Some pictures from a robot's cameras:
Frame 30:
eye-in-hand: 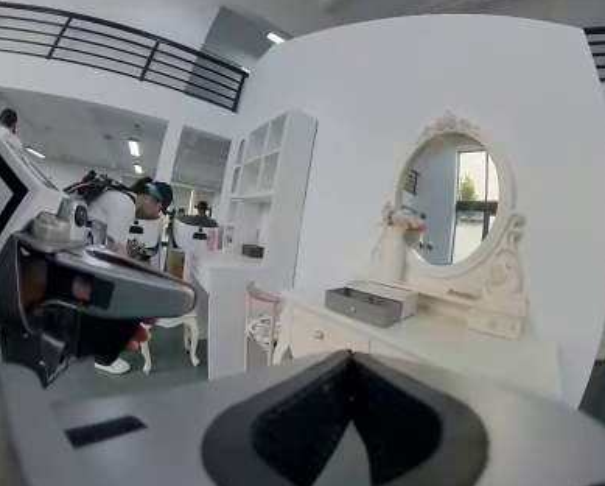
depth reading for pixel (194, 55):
3205 mm
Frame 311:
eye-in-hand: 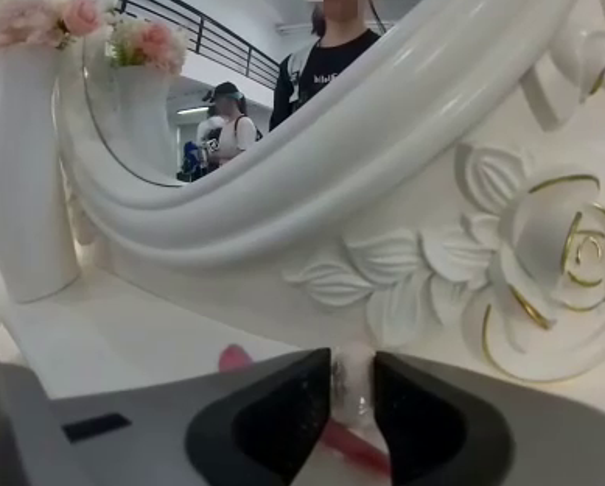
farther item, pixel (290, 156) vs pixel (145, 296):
Pixel (145, 296)
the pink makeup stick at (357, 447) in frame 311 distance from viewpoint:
82 mm
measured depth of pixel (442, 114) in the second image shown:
68 mm
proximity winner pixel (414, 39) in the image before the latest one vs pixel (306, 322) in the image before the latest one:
Pixel (306, 322) in the image before the latest one
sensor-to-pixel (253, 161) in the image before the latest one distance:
1906 mm
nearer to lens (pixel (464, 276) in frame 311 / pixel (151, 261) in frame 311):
Pixel (464, 276) in frame 311
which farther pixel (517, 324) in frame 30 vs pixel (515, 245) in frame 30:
Pixel (515, 245) in frame 30
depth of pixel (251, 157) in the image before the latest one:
2006 mm
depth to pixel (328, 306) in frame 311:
125 mm
